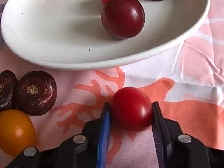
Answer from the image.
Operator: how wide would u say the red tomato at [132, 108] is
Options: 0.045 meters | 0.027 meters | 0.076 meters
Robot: 0.027 meters
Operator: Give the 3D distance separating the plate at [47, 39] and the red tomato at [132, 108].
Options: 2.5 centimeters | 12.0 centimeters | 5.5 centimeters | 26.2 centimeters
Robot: 12.0 centimeters
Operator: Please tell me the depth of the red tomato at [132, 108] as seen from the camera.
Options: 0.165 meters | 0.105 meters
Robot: 0.105 meters
